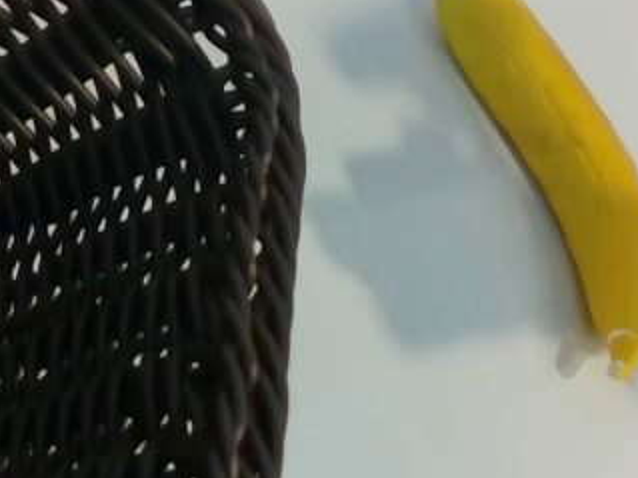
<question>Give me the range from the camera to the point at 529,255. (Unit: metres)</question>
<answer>It's roughly 0.446 m from the lens.</answer>
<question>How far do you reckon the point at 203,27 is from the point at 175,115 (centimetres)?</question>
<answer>Approximately 1.8 cm.</answer>
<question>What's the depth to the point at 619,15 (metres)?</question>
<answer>About 0.597 m from the camera.</answer>
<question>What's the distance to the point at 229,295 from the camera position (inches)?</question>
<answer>Around 7.1 in.</answer>
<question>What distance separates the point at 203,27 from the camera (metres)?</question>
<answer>Looks like 0.206 m.</answer>
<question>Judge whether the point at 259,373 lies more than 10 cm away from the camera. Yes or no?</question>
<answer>yes</answer>
